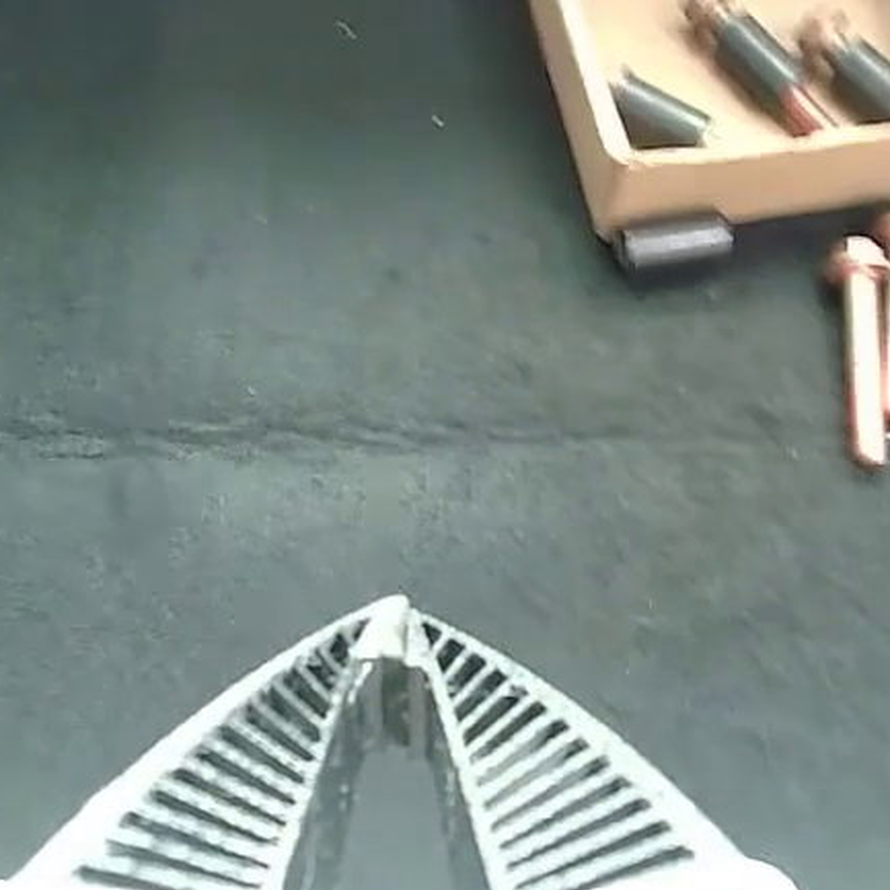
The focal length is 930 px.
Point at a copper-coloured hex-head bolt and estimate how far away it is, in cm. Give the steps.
Pixel: (856, 266)
Endpoints: (854, 455), (856, 237)
Size in the image = √((856 - 854)² + (455 - 237)²) = 218 px
True size ≈ 7.1 cm
Distance from the camera = focal length · true size / size in the image = 930 · 7.1 / 218 = 30.3 cm
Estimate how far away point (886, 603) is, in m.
0.276
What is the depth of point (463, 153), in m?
0.323
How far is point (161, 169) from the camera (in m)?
0.317
